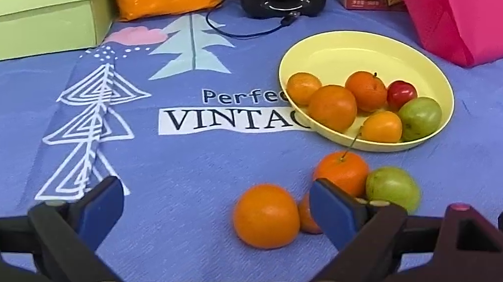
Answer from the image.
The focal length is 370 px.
* **grip width for the big orange at (x=266, y=222):** 41 mm
* **estimated depth of the big orange at (x=266, y=222):** 214 mm
* **greater camera distance (the woven blue cloth at (x=17, y=132), the yellow plate):** the yellow plate
* **the big orange at (x=266, y=222) / the yellow plate at (x=330, y=56) distance:** 250 mm
